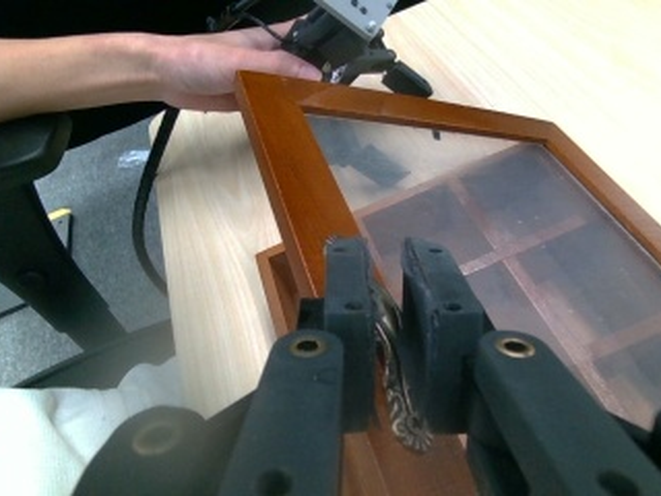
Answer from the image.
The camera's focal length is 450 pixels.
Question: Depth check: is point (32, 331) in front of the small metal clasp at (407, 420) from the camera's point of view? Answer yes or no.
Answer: No

